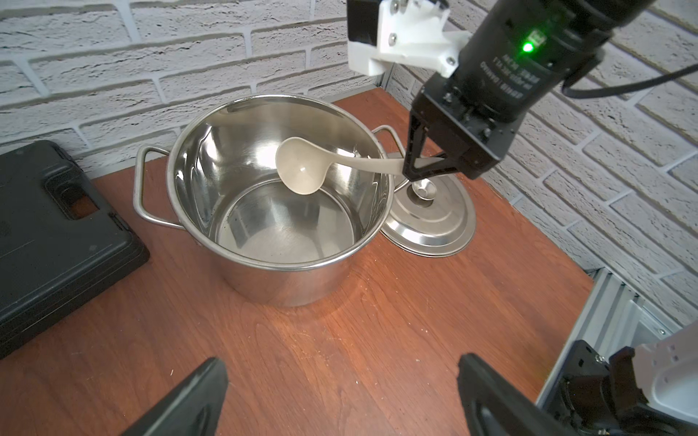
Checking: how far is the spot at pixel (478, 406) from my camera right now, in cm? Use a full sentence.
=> The distance from the camera to the spot at pixel (478, 406) is 8.0 cm.
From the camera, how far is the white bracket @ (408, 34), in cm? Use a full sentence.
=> Looking through the camera, the white bracket @ (408, 34) is about 17.5 cm away.
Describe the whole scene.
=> A large, shiny metal pot with two handles sits open on a reddish-brown wooden surface, with its lid lying beside it, and a black robot gripper holds a pale ladle over the pot. A black plastic case lies on the left, and white brick-patterned walls stand behind everything. Part of another piece of robotic equipment is visible at the lower right, and the dark fingers of the camera's own gripper show at the bottom edge.
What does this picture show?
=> A robot arm holds a light-colored ladle over an empty stainless steel pot on a wooden surface in front of white brick-patterned walls.
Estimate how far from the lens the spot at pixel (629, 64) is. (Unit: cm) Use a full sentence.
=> The camera is separated from the spot at pixel (629, 64) by 39.2 cm.
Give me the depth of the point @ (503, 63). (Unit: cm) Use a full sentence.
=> Along the camera's viewing axis, the point @ (503, 63) is 14.2 cm out.
